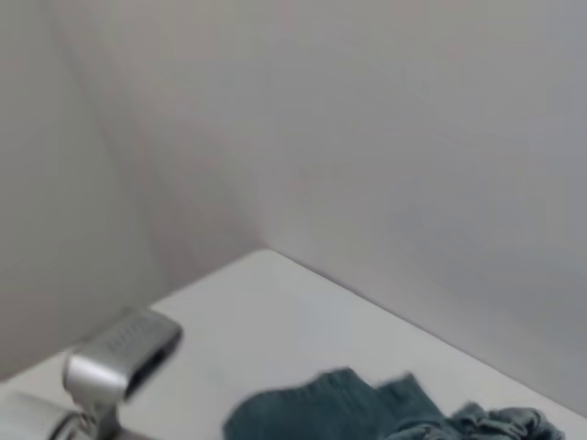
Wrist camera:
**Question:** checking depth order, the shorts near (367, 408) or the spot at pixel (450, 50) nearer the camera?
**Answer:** spot at pixel (450, 50)

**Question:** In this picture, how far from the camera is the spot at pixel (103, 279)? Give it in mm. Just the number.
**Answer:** 1408

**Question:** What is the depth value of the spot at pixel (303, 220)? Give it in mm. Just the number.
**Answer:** 766

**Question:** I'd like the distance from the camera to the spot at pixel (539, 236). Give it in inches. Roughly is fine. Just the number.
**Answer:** 17

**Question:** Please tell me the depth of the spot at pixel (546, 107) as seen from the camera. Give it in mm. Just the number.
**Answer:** 373

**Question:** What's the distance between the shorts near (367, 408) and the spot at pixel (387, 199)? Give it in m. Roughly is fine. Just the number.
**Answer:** 0.21

